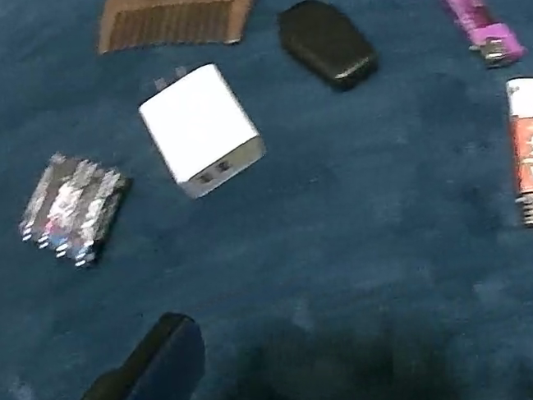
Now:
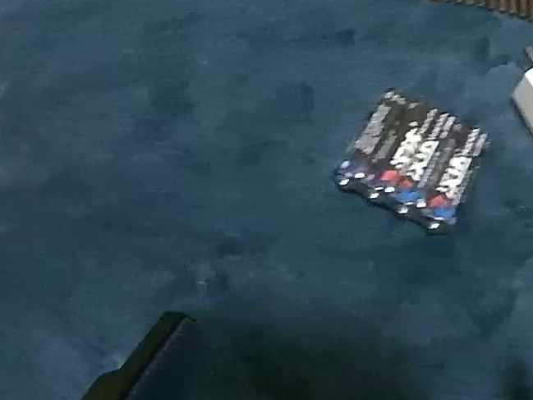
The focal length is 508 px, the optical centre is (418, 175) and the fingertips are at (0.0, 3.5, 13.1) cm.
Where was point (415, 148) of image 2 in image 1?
[66, 199]
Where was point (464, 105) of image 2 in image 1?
[116, 147]
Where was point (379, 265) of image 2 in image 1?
[41, 305]
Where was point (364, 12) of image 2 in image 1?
[54, 83]
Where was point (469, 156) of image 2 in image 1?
[103, 197]
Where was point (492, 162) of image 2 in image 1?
[134, 195]
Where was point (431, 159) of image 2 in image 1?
[76, 206]
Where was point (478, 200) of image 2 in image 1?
[119, 232]
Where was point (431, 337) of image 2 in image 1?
[70, 365]
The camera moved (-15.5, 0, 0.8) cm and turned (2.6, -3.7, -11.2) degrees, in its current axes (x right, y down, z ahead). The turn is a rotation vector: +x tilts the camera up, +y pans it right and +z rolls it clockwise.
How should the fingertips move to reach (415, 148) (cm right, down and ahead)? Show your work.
In image 1: (66, 199)
Lens distortion: too large to triangulate
Depth ≈ 20.6 cm
Right of the camera = (x − centre x) × depth / focal length = (415 − 418) × 20.6 / 508 = -0.1 cm
Down from the camera = (y − centre y) × depth / focal length = (148 − 175) × 20.6 / 508 = -1.1 cm
From the fingertips = (right, down, depth) − fingertips = (-0.1, -1.1, 20.6) − (0.0, 3.5, 13.1) = (-0.1, -4.6, 7.5) cm
If I closed now, would that point be between the fingertips? no
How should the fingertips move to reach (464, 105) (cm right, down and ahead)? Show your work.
In image 1: (116, 147)
Lens distortion: too large to triangulate
Depth ≈ 22.6 cm
Right of the camera = (x − centre x) × depth / focal length = (464 − 418) × 22.6 / 508 = 2.0 cm
Down from the camera = (y − centre y) × depth / focal length = (105 − 175) × 22.6 / 508 = -3.1 cm
From the fingertips = (right, down, depth) − fingertips = (2.0, -3.1, 22.6) − (0.0, 3.5, 13.1) = (2.0, -6.6, 9.5) cm
If I closed now, would that point be between the fingertips? no
